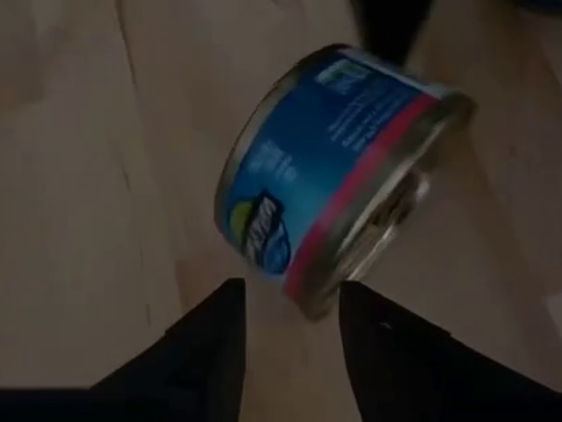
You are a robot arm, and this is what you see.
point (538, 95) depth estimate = 20 centimetres
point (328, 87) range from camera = 12 centimetres
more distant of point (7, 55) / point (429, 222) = point (7, 55)
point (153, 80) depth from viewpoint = 22 centimetres
